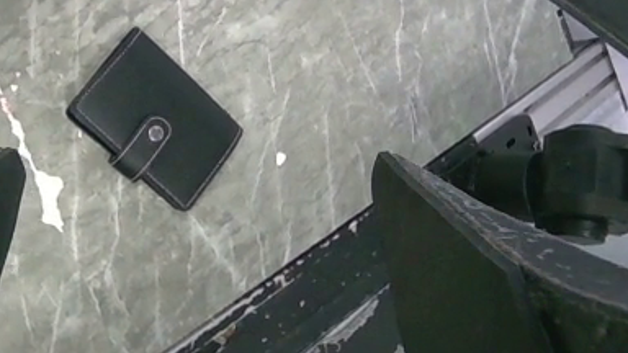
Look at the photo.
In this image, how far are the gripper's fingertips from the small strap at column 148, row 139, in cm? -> 26
